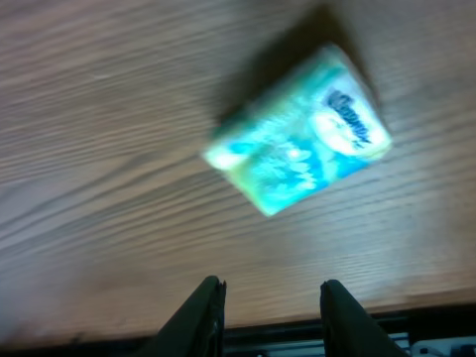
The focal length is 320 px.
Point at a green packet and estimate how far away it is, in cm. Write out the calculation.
Position in the image: (307, 135)
Opposite edges: (238, 188), (368, 90)
Apparent span = √((368 - 238)² + (188 - 90)²) = 163 px
Physical span ≈ 7.3 cm
Depth = focal length × physical span / apparent span = 320 × 7.3 / 163 = 14.3 cm
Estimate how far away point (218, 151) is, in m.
0.143
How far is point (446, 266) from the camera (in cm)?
23.1
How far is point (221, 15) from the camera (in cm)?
13.8
